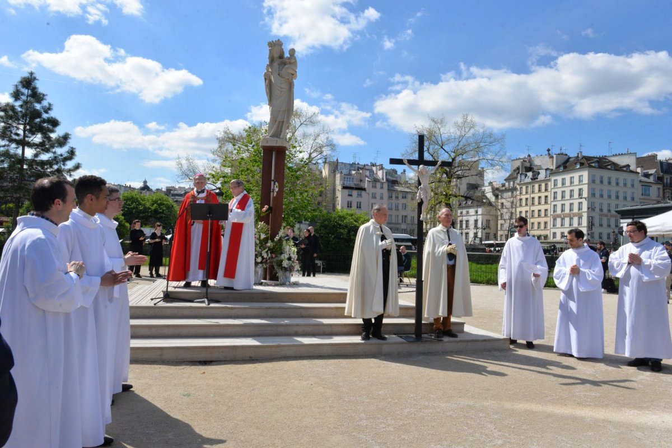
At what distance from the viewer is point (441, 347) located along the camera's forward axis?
8055 mm

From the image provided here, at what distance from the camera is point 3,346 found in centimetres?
191

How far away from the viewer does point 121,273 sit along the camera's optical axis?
12.8 ft

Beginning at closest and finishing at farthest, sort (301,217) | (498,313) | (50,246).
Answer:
(50,246)
(498,313)
(301,217)

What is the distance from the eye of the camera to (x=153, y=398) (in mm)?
5254

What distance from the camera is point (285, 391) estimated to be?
18.4 ft

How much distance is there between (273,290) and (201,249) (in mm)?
1646

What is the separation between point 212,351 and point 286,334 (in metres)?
1.36

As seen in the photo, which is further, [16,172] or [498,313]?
[16,172]

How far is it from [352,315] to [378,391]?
2166mm

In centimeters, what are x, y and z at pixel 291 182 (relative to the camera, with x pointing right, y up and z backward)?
(-296, 277, -3177)

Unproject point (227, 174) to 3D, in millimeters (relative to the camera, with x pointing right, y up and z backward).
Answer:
(-7333, 3354, -32375)

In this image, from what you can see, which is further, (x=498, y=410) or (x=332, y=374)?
(x=332, y=374)

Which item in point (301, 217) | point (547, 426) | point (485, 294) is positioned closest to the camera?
point (547, 426)

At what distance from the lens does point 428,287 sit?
8.42 m

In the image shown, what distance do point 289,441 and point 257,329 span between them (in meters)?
3.67

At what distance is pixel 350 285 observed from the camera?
805 centimetres

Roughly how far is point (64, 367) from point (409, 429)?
119 inches

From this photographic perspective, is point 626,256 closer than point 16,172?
Yes

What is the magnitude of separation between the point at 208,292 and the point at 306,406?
4501mm

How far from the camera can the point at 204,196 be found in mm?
9586

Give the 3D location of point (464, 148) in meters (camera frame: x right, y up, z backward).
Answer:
(10.54, 6.23, -39.25)

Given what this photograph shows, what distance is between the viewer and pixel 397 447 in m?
4.16
